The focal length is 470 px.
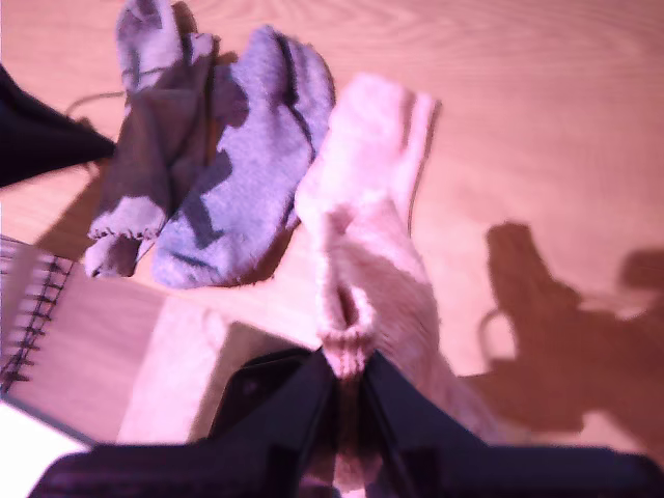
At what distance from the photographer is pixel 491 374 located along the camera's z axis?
1.107ft

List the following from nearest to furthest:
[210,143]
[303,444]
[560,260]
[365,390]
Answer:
1. [303,444]
2. [365,390]
3. [560,260]
4. [210,143]

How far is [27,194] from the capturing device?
0.474 metres

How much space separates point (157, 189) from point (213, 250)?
3.59 inches

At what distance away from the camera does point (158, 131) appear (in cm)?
41.8

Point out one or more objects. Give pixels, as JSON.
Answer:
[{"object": "fluffy pink sock", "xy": [379, 301]}]

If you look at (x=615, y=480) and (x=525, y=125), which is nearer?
(x=615, y=480)

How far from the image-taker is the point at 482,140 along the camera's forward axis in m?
0.367

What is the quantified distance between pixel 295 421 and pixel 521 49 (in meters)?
0.374

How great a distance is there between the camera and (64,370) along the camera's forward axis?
1342mm

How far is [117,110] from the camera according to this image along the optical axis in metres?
0.462

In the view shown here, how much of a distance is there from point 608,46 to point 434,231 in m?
0.189

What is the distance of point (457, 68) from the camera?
1.251 ft

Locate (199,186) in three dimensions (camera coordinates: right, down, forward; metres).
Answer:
(-0.118, -0.055, 0.396)

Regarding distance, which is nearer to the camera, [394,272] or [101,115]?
[394,272]

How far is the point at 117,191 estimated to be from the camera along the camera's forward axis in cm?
40.4

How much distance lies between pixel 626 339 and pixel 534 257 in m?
0.079

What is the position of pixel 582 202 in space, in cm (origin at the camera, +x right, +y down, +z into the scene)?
(17.6, -3.5, 34.1)
